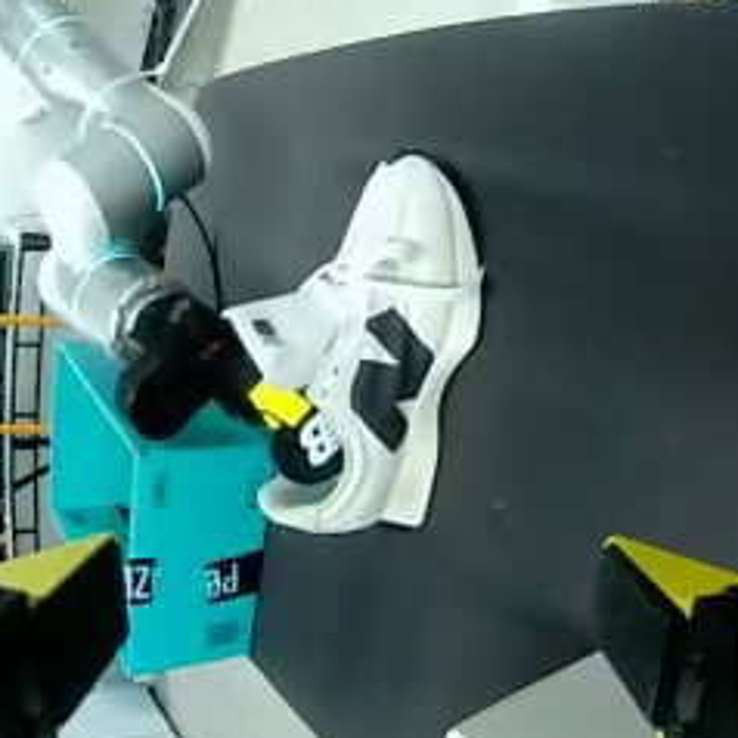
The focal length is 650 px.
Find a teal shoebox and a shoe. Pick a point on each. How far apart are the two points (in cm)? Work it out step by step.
Teal shoebox: pixel (175, 503), depth ≈ 60.7 cm
Shoe: pixel (376, 333), depth ≈ 44.6 cm
Gap across the image ≈ 26.1 cm
Depth gap = 60.7 - 44.6 = 16.1 cm
Straight-line distance = sqrt(gap across the image^2 + depth gap^2) = sqrt(26.1^2 + 16.1^2) = 30.7 cm
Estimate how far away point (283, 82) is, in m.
0.706
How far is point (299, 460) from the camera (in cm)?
46.0
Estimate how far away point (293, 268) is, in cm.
66.2
